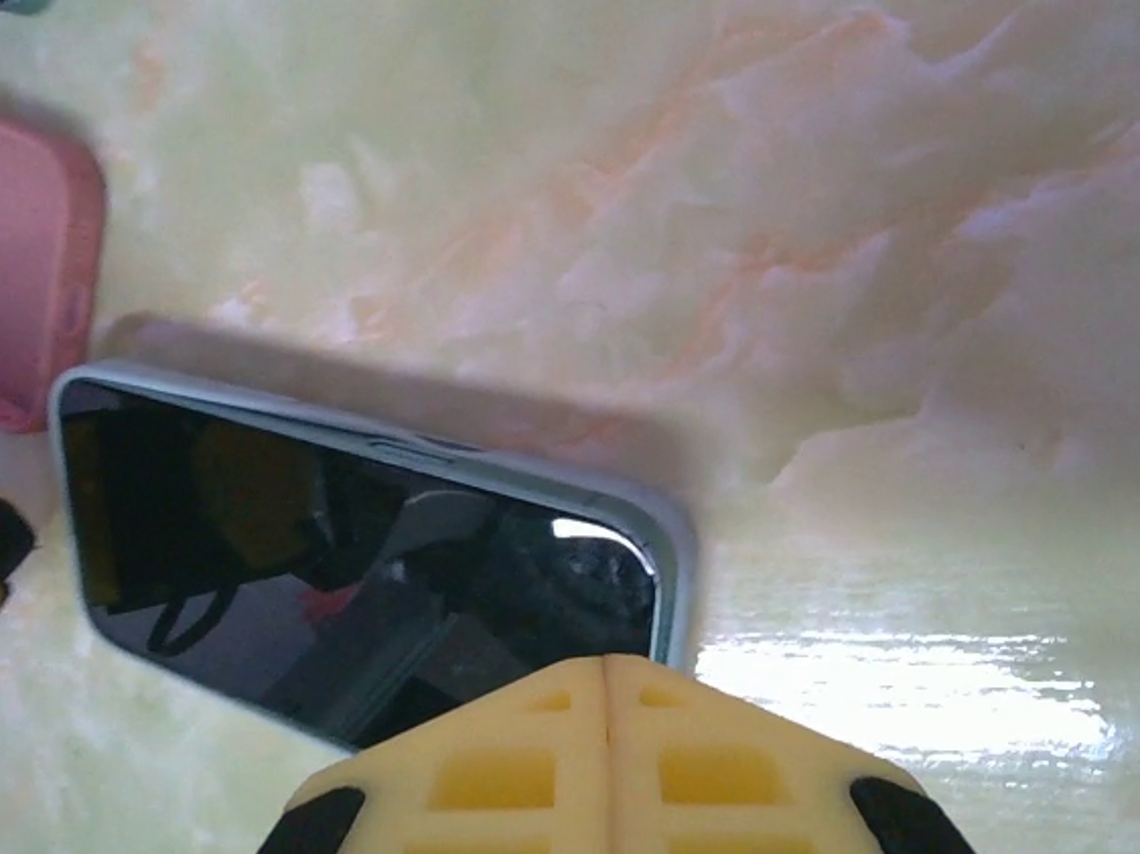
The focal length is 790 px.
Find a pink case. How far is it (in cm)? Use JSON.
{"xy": [21, 191], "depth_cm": 19.4}
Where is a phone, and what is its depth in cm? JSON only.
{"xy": [349, 573], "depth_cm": 15.6}
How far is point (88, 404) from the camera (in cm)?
17.9
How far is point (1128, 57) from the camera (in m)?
0.108
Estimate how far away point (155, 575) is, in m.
0.183
